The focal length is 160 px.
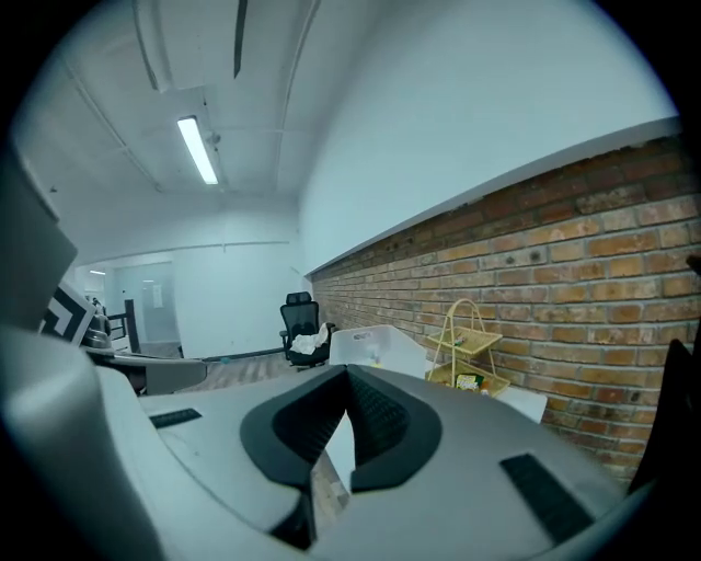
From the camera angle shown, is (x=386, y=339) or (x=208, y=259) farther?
(x=208, y=259)

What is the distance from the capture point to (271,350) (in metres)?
2.655

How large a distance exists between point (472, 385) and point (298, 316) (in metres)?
1.966

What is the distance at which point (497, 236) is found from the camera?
43.9 centimetres

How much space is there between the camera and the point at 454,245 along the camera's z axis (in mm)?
598

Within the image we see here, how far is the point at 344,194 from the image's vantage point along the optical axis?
113.9 centimetres

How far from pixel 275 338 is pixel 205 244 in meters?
2.113

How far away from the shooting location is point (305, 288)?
300.5 centimetres

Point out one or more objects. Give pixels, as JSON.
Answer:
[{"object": "basket", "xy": [469, 348]}]

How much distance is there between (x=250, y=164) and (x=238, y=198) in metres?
0.941

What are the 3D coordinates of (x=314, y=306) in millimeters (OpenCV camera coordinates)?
(-500, 381, 2168)

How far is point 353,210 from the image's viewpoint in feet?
3.429

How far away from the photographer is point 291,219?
3.014m

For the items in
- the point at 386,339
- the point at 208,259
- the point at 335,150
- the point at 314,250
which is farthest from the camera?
the point at 208,259

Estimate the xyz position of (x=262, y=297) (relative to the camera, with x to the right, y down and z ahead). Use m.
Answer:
(-1.582, 0.346, 2.693)

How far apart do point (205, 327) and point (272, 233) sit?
2066mm

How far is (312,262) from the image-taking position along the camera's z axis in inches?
86.28

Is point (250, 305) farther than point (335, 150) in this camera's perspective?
Yes
